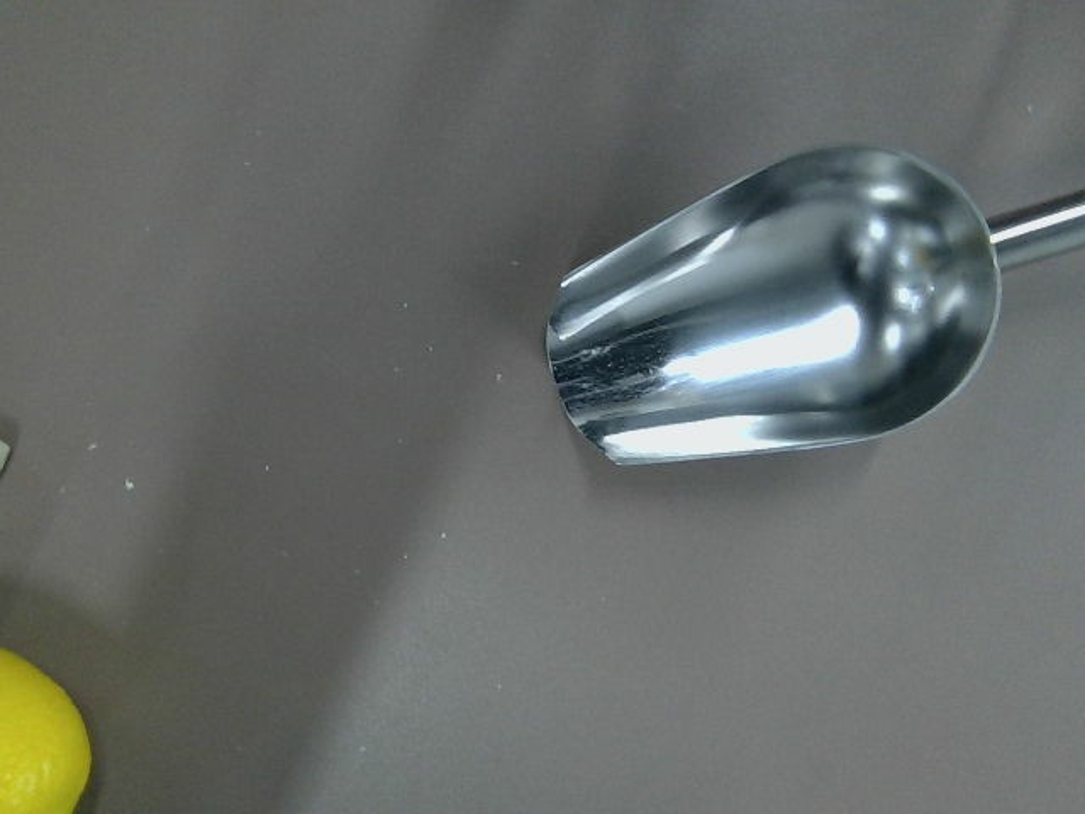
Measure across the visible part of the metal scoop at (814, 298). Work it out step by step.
Actual size ≈ 15.1 cm
Edge pixels: (550, 325), (999, 280)
Apparent size = √((999 - 550)² + (325 - 280)²) = 451 px
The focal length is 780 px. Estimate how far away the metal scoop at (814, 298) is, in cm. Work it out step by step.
Depth = focal length · actual size / apparent size = 780 · 15.1 / 451 = 26.1 cm
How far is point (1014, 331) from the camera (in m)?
0.296
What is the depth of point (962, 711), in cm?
30.0
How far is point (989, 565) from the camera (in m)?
0.299
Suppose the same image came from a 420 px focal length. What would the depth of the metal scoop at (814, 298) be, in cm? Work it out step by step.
Depth = focal length · actual size / apparent size = 420 · 15.1 / 451 = 14.1 cm
